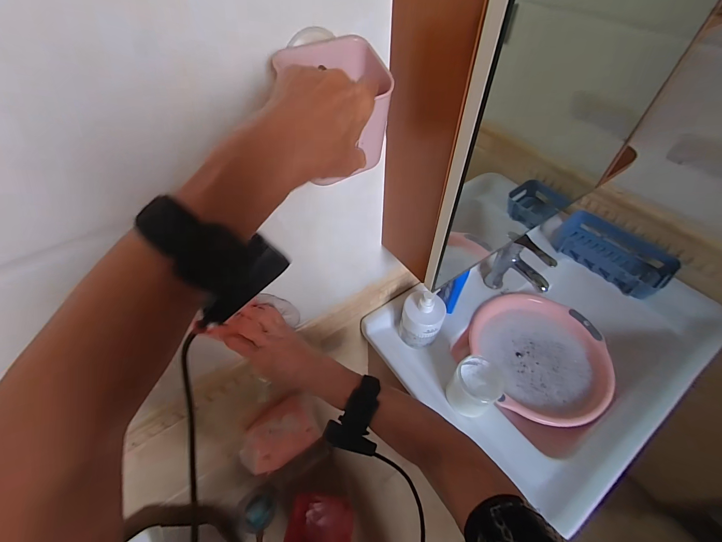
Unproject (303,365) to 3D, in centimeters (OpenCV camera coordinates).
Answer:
(-7.8, 12.8, 43.6)

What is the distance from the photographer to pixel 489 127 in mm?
1197

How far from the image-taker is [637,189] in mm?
866

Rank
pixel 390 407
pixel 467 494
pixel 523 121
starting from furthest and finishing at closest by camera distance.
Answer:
pixel 523 121, pixel 390 407, pixel 467 494

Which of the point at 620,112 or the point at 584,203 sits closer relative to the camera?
the point at 620,112

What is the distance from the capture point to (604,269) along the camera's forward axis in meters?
0.869

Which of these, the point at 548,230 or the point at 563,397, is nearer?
the point at 563,397

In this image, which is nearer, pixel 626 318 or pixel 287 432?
pixel 287 432

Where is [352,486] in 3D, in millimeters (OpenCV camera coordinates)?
(-29, 777, 1153)

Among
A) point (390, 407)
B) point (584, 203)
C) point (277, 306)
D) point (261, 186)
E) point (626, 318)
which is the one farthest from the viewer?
point (584, 203)

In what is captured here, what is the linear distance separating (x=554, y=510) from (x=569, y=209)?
78.8 centimetres

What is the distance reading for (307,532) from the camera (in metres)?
1.082

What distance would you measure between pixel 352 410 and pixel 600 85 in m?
0.994

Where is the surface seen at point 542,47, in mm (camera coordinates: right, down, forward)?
(537, -662, 948)

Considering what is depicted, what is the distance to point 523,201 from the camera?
3.668 ft

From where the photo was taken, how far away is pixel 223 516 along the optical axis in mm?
1074

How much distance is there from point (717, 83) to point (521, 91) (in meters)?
0.456

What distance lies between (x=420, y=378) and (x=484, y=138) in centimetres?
99.8

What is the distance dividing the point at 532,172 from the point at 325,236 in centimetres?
85.8

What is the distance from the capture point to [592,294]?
0.927 m

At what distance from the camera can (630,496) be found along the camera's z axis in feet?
4.482

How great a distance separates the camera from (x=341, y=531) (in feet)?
3.420

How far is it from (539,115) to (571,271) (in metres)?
0.506
